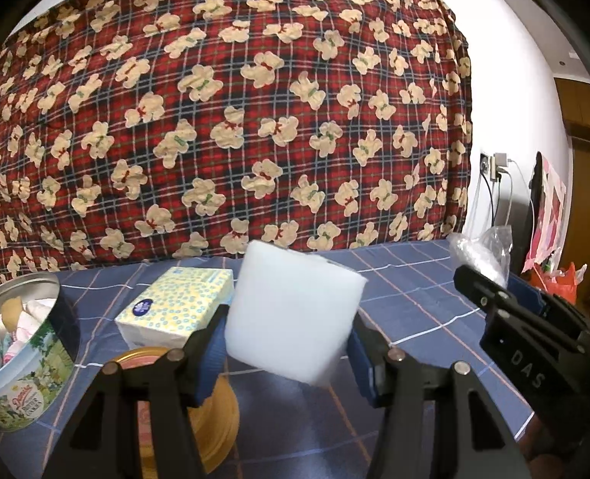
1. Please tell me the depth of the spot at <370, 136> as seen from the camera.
Around 46.0cm.
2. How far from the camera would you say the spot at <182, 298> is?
21.3cm.
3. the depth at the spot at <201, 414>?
9.9cm.
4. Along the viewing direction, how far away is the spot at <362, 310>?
The spot at <362, 310> sits about 29.8cm away.
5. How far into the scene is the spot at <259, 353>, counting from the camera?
Maybe 9.4cm.
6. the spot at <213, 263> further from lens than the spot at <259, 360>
Yes
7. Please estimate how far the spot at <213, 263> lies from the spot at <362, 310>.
About 27.4cm apart.
